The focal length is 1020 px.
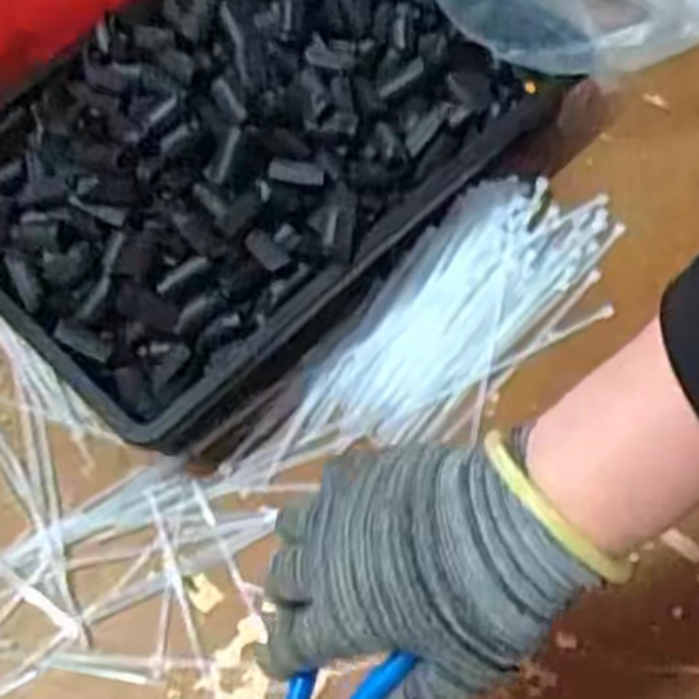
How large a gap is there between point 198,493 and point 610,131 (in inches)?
13.76

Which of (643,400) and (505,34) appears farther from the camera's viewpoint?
(505,34)

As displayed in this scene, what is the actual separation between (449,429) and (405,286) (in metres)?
0.09

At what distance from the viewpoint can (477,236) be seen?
616 millimetres

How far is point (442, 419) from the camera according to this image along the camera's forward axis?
0.58m

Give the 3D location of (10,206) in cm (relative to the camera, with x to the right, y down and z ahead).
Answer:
(-18.8, -7.9, 58.1)

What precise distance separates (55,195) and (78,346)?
0.09 m

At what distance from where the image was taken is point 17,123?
0.61m

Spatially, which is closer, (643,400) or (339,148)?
(643,400)

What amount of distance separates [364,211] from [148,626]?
0.25 meters

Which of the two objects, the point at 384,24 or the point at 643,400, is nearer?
the point at 643,400

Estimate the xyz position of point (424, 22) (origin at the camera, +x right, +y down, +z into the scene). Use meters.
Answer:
(0.046, -0.200, 0.624)

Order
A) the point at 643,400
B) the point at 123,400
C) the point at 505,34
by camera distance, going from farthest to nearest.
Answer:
the point at 505,34 → the point at 123,400 → the point at 643,400

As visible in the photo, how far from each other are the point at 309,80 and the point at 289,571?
298 mm

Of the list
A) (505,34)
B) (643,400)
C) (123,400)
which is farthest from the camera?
(505,34)

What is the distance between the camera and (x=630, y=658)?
0.52m

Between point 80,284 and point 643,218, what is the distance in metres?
0.34

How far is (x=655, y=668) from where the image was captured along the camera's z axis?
1.689 ft

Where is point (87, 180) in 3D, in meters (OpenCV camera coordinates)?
(-0.140, -0.091, 0.558)

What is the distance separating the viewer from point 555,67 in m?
0.60

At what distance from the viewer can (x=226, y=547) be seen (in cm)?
55.6

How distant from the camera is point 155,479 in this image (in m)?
0.57

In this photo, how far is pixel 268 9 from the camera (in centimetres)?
61.4
